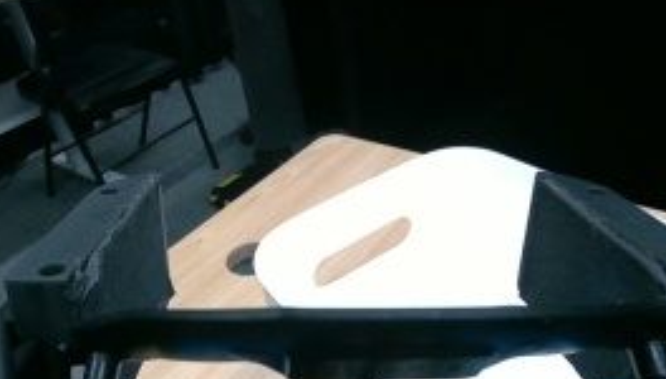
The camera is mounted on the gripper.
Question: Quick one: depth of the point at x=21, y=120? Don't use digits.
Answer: one hundred seventy-nine centimetres

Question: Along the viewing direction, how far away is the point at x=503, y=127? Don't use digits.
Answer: one hundred twenty-four centimetres

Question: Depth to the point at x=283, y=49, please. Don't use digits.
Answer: one hundred fifty-four centimetres

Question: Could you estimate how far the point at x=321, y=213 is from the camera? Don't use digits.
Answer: thirty-two centimetres

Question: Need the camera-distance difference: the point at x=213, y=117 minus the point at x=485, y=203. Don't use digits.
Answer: one hundred eighty-seven centimetres

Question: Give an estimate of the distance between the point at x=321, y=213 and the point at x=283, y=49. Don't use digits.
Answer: one hundred twenty-nine centimetres

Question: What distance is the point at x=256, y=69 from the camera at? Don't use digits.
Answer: one hundred fifty-six centimetres

